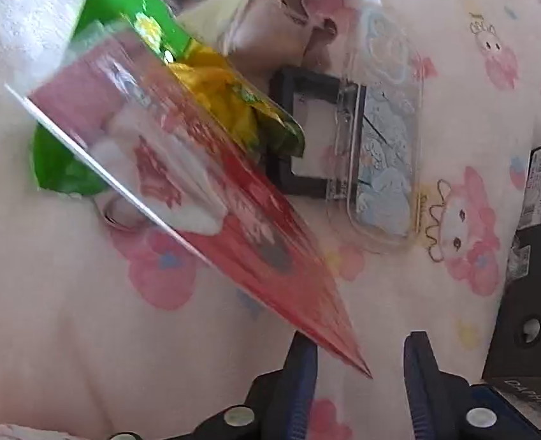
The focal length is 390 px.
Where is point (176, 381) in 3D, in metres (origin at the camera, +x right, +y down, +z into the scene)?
(-0.044, 0.069, 0.158)

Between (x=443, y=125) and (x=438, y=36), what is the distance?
0.09 meters

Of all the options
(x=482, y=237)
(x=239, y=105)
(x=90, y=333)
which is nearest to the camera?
(x=90, y=333)

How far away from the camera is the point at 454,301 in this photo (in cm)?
23.1

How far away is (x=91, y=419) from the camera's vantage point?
138 mm

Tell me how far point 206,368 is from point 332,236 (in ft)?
0.32

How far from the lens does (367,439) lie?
0.600 feet

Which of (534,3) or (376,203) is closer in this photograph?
(376,203)

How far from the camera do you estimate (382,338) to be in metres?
0.21

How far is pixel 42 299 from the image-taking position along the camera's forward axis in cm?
14.3

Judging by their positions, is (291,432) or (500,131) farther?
(500,131)

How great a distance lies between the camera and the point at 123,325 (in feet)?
0.52

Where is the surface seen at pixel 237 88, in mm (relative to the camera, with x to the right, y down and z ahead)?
(-17, -60, 174)

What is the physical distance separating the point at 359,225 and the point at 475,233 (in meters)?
0.10

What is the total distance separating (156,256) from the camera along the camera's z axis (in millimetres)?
174

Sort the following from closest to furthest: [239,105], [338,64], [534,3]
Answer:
[239,105]
[338,64]
[534,3]

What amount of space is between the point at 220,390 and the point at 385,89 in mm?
188

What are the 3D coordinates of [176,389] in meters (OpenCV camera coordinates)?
(-0.044, 0.072, 0.157)

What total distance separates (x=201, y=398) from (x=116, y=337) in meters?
0.05

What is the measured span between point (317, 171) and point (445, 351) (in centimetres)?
13.8

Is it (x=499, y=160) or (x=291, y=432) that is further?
(x=499, y=160)

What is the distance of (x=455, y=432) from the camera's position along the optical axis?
65 millimetres

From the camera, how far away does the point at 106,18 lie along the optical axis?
0.494 feet
